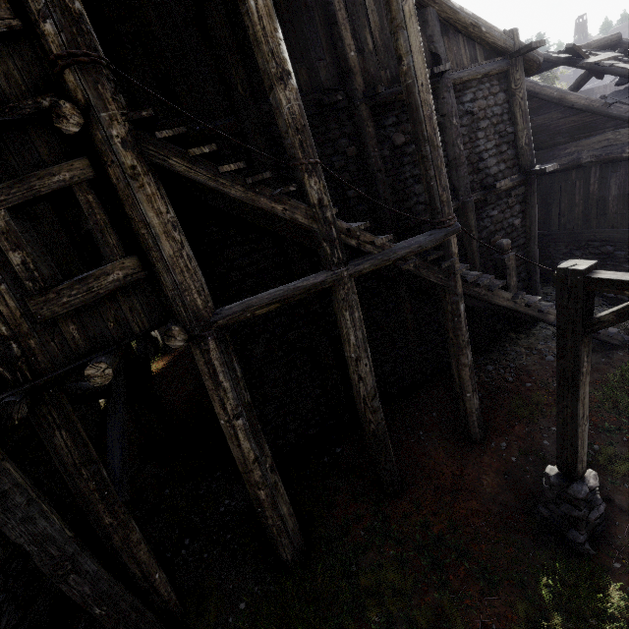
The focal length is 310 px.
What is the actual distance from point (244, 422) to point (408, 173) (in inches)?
268

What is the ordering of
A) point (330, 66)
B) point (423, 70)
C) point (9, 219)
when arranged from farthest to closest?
point (330, 66) → point (423, 70) → point (9, 219)

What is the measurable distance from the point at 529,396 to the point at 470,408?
2491mm

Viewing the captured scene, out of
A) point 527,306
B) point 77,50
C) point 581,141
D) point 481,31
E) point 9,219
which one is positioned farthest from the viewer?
point 581,141

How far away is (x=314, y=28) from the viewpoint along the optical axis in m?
6.25

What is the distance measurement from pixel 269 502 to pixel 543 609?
432cm

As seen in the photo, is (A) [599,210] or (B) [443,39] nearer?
(B) [443,39]

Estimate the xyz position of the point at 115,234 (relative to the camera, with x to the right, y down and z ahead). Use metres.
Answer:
(-2.57, -1.04, 4.07)

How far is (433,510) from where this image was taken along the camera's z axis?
632 cm

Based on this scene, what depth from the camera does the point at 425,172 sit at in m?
5.50

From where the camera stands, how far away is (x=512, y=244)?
959cm

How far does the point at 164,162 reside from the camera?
13.2 feet

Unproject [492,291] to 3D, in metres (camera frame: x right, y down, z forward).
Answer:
(3.67, -0.47, 6.46)

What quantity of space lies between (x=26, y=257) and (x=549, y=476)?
26.8 ft

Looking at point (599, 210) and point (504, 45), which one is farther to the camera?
point (599, 210)

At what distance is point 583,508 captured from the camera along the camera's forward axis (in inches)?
195

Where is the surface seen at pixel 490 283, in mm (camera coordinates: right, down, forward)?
(3727, -654, 6645)

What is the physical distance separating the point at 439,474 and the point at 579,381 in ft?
12.8

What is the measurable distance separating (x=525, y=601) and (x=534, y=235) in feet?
29.9

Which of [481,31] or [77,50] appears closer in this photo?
[77,50]

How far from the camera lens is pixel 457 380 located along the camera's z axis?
22.8 ft

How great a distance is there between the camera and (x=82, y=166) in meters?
3.77

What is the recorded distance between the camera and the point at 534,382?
8.64 metres
